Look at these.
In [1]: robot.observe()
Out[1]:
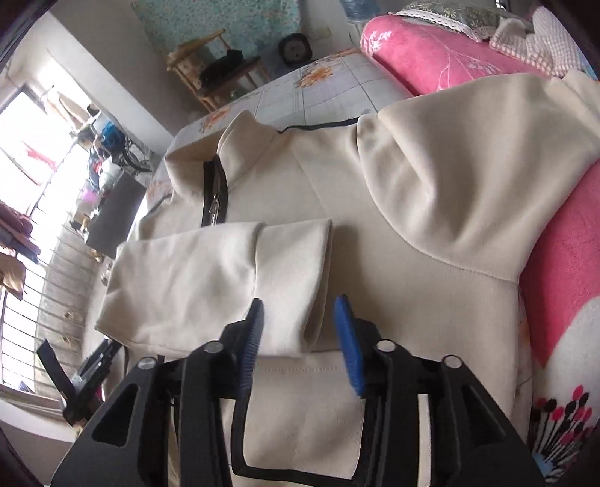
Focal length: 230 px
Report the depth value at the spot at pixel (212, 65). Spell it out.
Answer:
nine hundred ninety-five millimetres
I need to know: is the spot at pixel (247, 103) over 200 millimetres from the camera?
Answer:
yes
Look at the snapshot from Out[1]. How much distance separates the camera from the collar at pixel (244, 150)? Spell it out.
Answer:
two hundred sixty-seven millimetres
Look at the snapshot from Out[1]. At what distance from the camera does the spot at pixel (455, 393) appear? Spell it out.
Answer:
forty-nine millimetres
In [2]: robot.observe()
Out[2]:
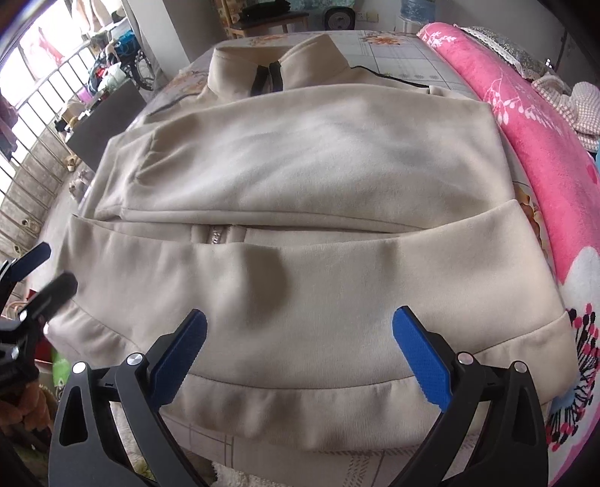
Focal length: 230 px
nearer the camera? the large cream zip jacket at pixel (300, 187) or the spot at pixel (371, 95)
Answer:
the large cream zip jacket at pixel (300, 187)
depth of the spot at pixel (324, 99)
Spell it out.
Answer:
one hundred ninety-seven millimetres
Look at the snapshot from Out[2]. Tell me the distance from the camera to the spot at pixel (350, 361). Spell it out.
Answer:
one hundred fifteen millimetres
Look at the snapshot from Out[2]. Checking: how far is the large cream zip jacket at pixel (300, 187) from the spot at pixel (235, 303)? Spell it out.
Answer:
eighty-three millimetres
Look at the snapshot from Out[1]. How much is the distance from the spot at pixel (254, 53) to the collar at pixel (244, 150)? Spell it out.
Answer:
one thousand six hundred thirty-one millimetres
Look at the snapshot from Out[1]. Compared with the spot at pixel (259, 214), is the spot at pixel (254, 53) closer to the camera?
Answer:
no
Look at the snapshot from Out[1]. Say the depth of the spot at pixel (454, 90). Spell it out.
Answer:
one hundred sixty-seven millimetres
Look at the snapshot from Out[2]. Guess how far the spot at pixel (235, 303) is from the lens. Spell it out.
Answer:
one hundred twenty-nine millimetres
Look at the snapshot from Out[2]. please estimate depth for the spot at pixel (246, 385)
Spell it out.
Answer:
one hundred ten millimetres
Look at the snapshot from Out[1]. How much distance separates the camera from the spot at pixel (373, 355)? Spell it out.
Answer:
seventy-five millimetres
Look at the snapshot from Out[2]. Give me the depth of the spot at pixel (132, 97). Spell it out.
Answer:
nine hundred twelve millimetres
